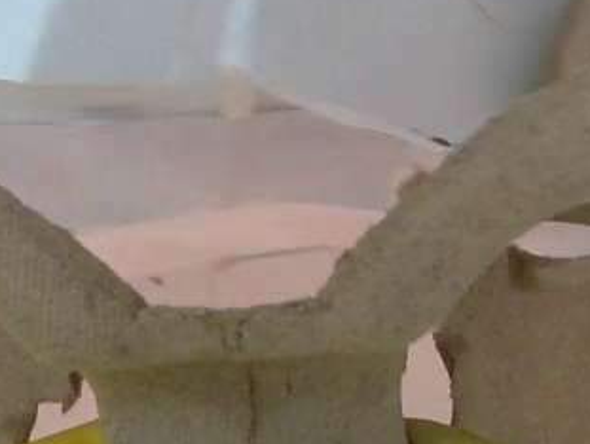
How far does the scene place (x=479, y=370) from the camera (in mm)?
94

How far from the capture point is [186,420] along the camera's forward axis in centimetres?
6.2

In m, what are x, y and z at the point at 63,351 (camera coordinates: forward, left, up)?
(0.058, 0.018, -0.010)

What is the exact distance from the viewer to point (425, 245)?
61 millimetres

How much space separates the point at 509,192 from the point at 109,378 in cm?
3.7

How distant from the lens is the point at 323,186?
12.97 inches

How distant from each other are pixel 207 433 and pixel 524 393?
4.8 centimetres

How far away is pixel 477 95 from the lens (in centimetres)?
40.6

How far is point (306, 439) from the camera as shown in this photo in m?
0.063

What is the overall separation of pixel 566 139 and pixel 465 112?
0.354m

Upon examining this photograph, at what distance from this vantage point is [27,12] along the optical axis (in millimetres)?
381

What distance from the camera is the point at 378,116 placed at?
15.68 inches

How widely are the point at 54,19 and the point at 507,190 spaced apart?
14.41 inches

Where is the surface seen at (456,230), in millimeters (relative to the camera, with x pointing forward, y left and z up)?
(62, -13, -1)

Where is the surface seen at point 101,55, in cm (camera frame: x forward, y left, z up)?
(38.4, 10.2, 8.7)

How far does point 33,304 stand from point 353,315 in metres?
0.025

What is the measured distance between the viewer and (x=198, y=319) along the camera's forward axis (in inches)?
2.35
